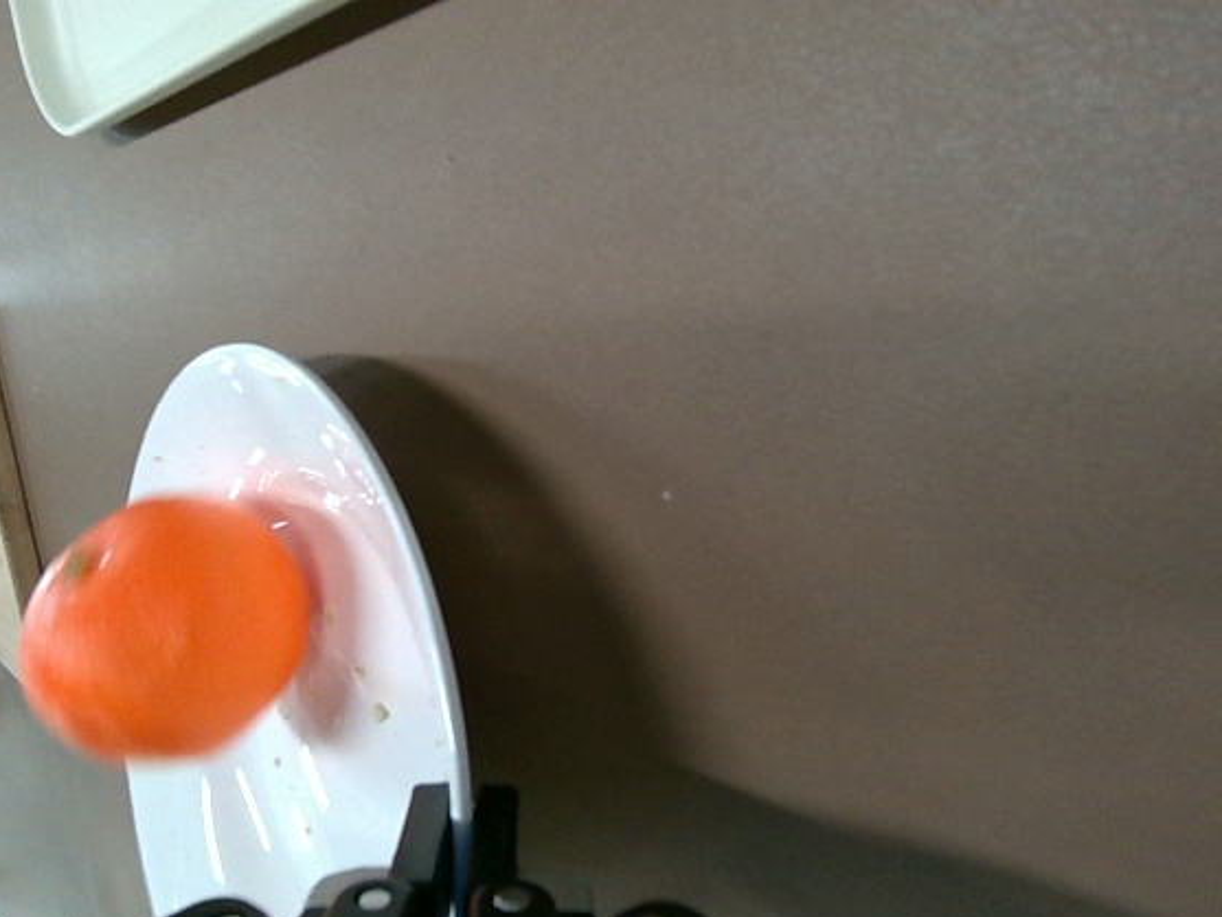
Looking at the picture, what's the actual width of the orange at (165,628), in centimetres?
7.3 cm

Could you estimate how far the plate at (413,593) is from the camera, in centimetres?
15.3 cm

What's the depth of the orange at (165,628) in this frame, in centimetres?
19.9 cm

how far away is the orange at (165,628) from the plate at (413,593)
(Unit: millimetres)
80 mm

